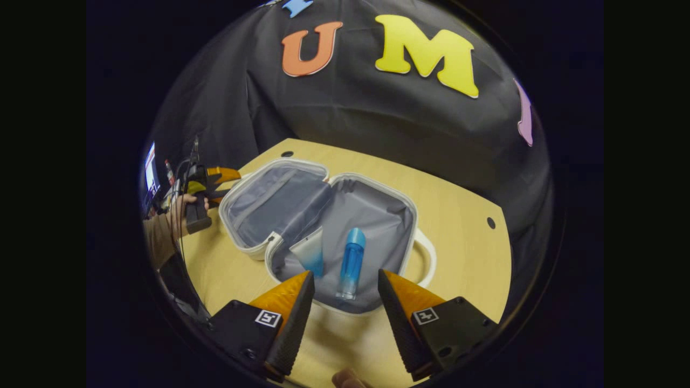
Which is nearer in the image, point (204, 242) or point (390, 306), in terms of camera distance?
point (390, 306)

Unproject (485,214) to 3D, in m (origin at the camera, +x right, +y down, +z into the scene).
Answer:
(0.464, 0.015, 0.446)

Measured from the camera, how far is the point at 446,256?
0.356 metres

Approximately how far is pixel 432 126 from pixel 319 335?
74.6 centimetres

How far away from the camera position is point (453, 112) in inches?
17.02

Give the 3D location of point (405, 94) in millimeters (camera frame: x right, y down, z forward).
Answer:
(210, -453, 461)

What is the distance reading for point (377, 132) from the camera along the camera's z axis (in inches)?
23.66

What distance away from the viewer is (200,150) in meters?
0.598

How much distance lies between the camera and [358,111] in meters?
0.545

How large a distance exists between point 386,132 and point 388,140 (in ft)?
0.124

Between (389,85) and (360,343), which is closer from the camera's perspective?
(360,343)

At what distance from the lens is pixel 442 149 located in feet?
1.833

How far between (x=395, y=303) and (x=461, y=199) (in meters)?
0.545

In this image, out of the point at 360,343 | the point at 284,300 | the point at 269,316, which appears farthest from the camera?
the point at 360,343

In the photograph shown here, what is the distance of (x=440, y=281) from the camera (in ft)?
1.028

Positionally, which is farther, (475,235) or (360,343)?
(475,235)

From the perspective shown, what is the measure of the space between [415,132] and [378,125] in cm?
14.0

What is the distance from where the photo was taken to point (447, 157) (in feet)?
1.879

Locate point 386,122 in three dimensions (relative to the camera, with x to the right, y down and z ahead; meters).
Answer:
(0.155, -0.364, 0.557)

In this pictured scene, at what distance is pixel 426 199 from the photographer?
49.0 centimetres

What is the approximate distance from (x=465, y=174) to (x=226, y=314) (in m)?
0.797

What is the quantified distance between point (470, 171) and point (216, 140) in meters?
1.099

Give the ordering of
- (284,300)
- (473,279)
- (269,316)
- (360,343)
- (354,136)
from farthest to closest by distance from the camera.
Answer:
(354,136) > (473,279) > (360,343) > (284,300) > (269,316)
